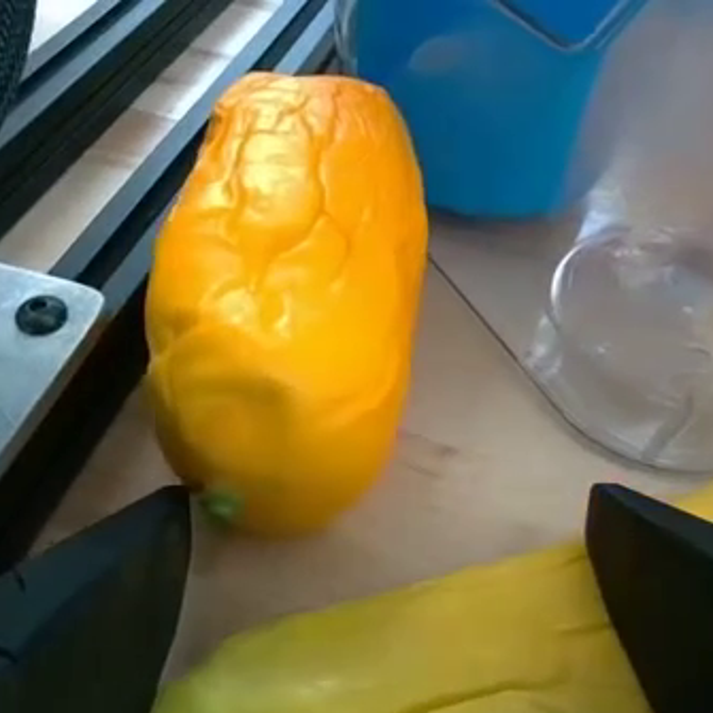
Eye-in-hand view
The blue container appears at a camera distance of 15.9 cm.
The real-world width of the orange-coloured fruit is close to 4.5 cm.
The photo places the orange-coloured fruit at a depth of 9.9 cm.
